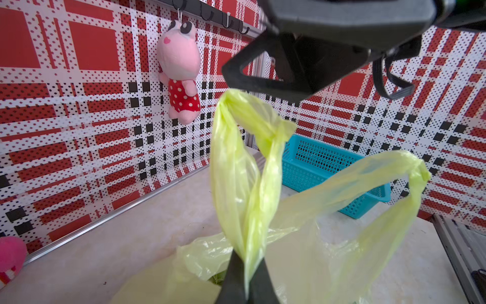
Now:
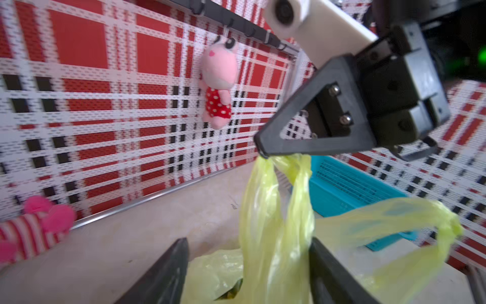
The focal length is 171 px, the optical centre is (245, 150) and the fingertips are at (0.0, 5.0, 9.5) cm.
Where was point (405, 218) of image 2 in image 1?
[377, 173]
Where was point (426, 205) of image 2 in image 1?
[395, 156]
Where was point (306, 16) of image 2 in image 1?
out of view
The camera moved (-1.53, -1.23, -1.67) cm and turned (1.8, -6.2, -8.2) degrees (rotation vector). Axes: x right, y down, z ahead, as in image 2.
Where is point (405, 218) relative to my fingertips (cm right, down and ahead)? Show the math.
In image 1: (377, 173)
Lens distortion: small, but non-square pixels can throw off triangulation
Depth by eye ≈ 13.0 cm
Right of the camera ≈ 12.2 cm
Down from the camera ≈ 4.9 cm
Offset = (right, down, depth) − fingertips = (12.2, 4.9, 13.0) − (0.0, 5.0, 9.5) = (12.2, -0.1, 3.5) cm
Would closing now pinch that exact spot? no
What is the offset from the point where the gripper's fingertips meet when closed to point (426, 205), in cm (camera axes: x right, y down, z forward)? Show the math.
In image 1: (395, 156)
Lens distortion: small, but non-square pixels can throw off triangulation
Depth by eye ≈ 12.8 cm
Right of the camera ≈ 13.6 cm
Down from the camera ≈ 3.9 cm
Offset = (right, down, depth) − fingertips = (13.6, 3.9, 12.8) − (0.0, 5.0, 9.5) = (13.6, -1.1, 3.3) cm
Would closing now pinch that exact spot? no
